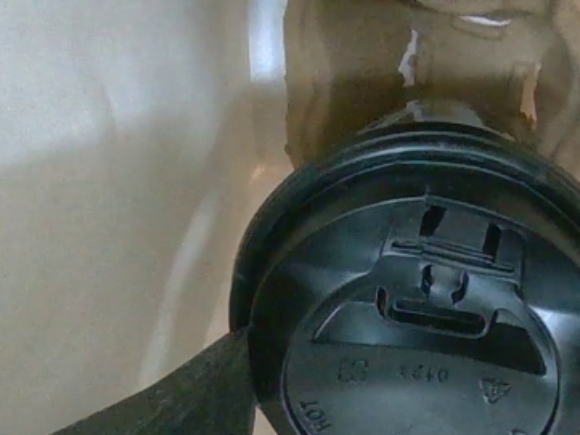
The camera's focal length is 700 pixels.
Taking depth into account, the surface at (400, 318) and the surface at (397, 292) are 6 mm apart.
Measured point to point, the surface at (542, 400) and the surface at (420, 294) are 36 mm apart.
The segment joining the surface at (320, 389) and the surface at (559, 328) has a length of 51 mm.
The z-distance from the camera to the surface at (420, 294) is 134 mm.
